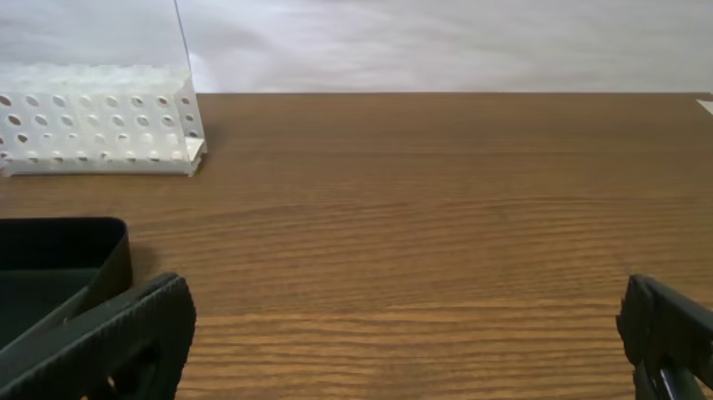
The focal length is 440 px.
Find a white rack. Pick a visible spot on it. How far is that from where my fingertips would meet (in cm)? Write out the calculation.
Where the fingertips would meet: pixel (409, 296), depth ≈ 9.8 cm
White rack: pixel (72, 119), depth ≈ 40.7 cm
Forward = object depth - fingertip depth = 40.7 - 9.8 = 30.9 cm
Right of the fingertips ≈ -31.2 cm
Down from the fingertips ≈ -7.2 cm
Distance = √(forward² + right² + down²) = √(30.9² + (-31.2)² + (-7.2)²) = 44.5 cm
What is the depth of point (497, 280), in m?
0.34
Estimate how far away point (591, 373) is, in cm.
27.7
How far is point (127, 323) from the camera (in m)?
0.08
